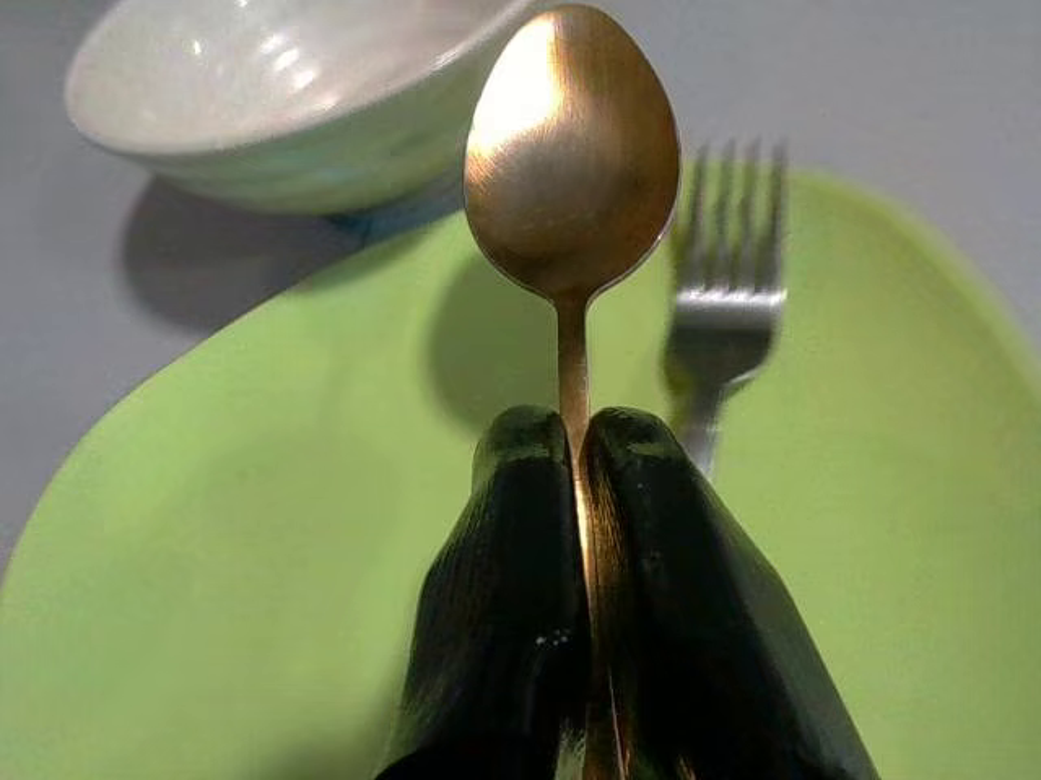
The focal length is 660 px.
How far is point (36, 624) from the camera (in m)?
0.146
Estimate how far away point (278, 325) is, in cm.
17.5
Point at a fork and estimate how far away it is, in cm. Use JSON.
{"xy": [732, 293], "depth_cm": 13.9}
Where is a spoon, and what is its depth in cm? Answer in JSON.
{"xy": [573, 147], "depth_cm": 12.3}
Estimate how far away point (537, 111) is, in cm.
12.4
